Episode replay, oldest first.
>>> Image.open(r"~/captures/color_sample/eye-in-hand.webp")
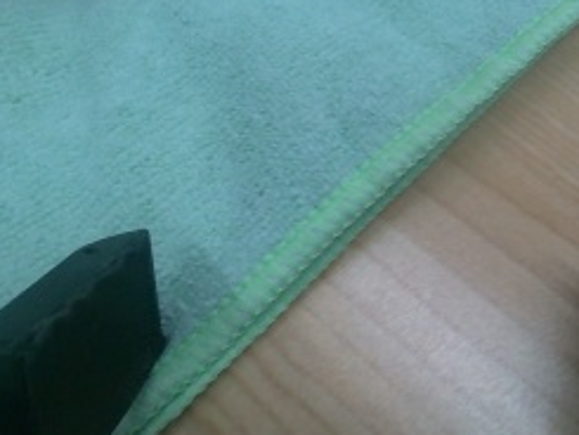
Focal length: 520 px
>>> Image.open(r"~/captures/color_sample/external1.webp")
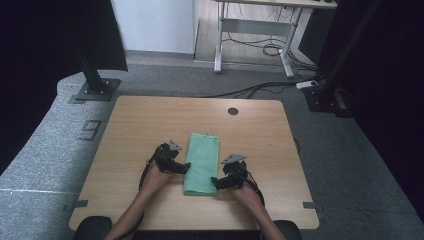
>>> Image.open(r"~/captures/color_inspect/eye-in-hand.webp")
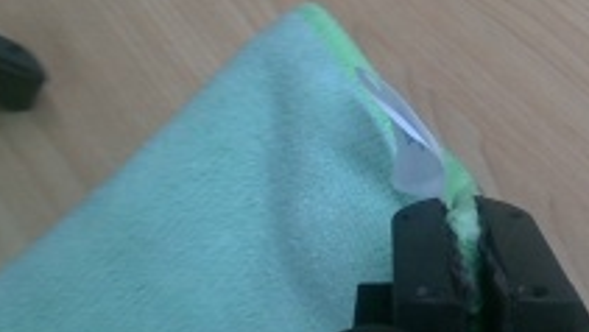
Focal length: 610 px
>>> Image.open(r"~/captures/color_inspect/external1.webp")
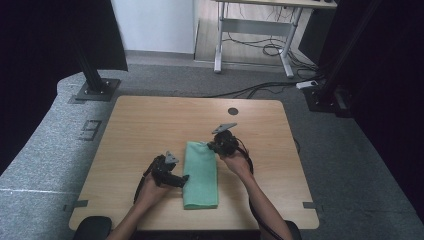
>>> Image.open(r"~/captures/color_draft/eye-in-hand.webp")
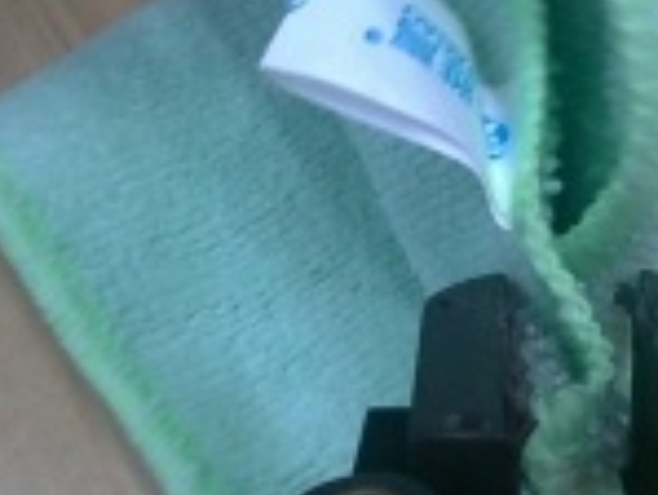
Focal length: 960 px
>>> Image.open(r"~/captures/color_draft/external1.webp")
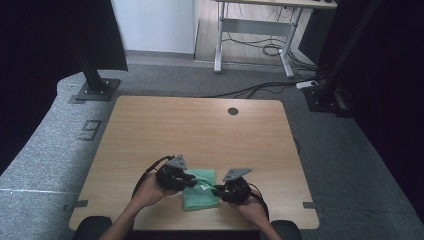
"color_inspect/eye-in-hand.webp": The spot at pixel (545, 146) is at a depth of 18 centimeters.
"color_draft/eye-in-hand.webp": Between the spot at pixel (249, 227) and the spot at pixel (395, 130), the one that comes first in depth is the spot at pixel (395, 130).
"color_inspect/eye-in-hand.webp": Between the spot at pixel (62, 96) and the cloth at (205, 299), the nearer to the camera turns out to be the cloth at (205, 299).
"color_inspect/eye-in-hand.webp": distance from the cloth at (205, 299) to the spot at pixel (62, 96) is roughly 10 centimeters
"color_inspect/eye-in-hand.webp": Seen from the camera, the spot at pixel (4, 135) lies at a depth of 22 centimeters.
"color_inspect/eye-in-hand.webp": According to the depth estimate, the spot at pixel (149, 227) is 17 centimeters from the camera.
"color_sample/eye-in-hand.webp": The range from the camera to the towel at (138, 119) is 11 centimeters.
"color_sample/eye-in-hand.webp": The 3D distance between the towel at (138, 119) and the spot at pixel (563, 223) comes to 9 centimeters.
